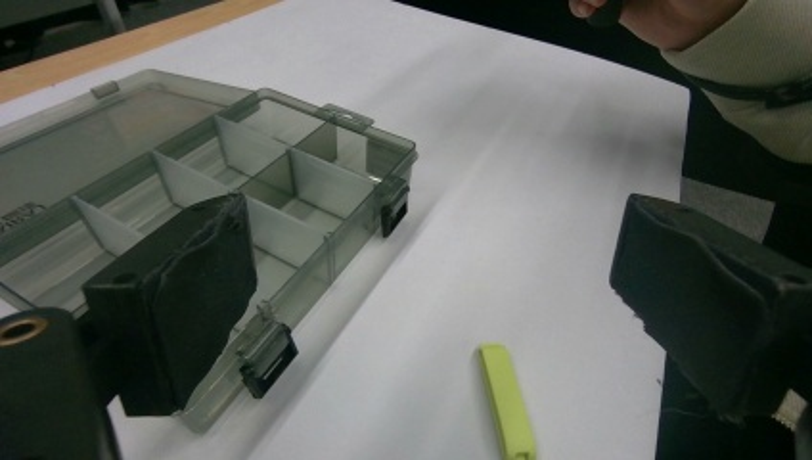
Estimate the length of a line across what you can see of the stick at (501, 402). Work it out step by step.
Real span: about 1.5 cm
Edge pixels: (490, 405), (522, 398)
Span in pixels = sqrt((522 - 490)^2 + (405 - 398)^2) = 33 px
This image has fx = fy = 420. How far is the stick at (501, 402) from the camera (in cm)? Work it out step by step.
Depth = focal length * real span / span in pixels = 420 * 1.5 / 33 = 19.1 cm
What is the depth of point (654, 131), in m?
0.399
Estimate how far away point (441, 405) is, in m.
0.197
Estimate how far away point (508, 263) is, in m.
0.264
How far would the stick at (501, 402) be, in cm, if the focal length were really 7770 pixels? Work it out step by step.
Depth = focal length * real span / span in pixels = 7770 * 1.5 / 33 = 353.2 cm
